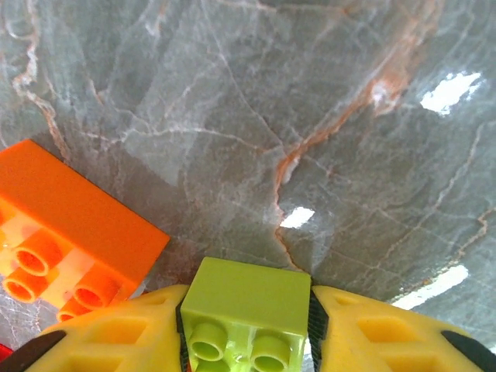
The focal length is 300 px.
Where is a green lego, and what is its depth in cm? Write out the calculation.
Position in the image: (244, 291)
Edge pixels: (181, 314), (308, 314)
Apparent span = 308 - 181 = 127 px
Real span ≈ 3.2 cm
Depth = focal length * real span / apparent span = 300 * 3.2 / 127 = 7.6 cm
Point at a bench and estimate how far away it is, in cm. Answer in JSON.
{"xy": [325, 116], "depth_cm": 6.2}
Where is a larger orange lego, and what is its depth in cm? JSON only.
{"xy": [70, 225], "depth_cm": 7.4}
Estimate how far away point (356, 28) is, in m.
0.053
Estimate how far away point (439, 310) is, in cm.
8.2
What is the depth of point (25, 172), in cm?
7.5
